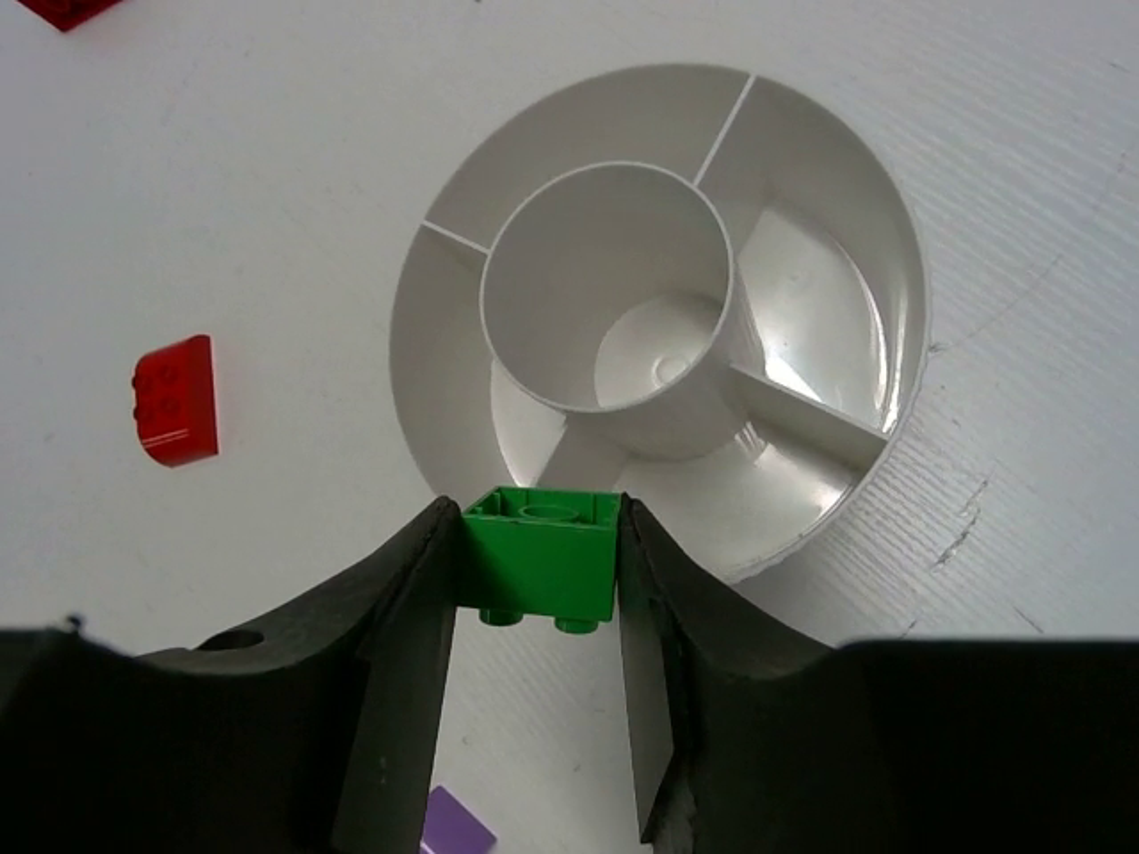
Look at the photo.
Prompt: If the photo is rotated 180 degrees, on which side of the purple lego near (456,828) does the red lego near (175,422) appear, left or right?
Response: right

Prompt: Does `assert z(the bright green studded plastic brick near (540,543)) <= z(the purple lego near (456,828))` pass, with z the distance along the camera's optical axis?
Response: yes

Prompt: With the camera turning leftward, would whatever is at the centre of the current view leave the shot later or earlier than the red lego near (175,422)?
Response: earlier

